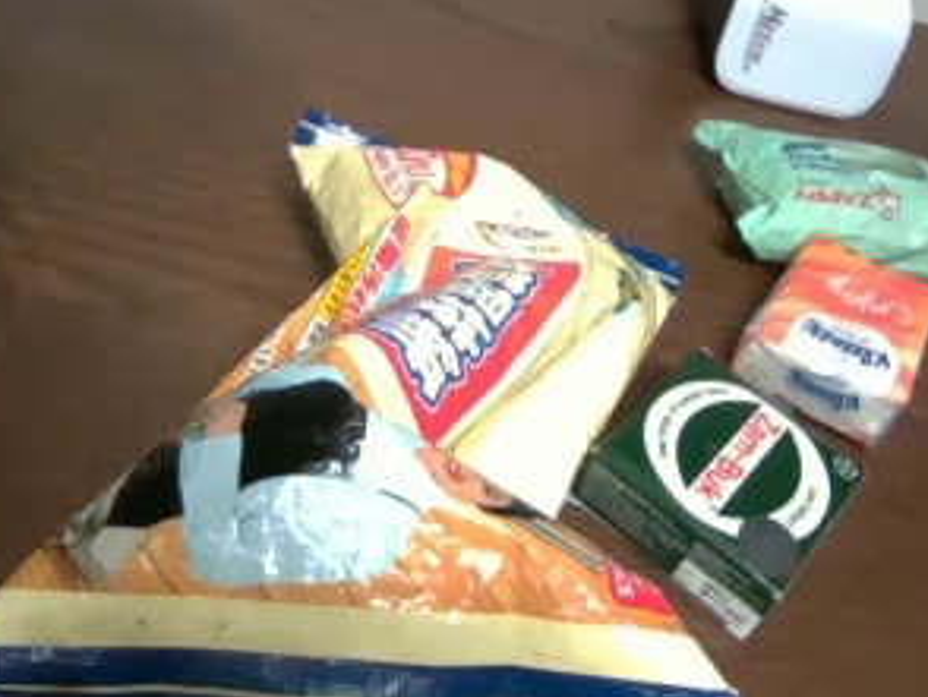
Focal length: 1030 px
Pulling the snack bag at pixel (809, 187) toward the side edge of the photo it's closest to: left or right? Right
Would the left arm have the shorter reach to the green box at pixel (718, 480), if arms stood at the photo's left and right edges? No
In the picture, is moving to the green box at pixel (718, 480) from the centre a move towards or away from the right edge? Towards
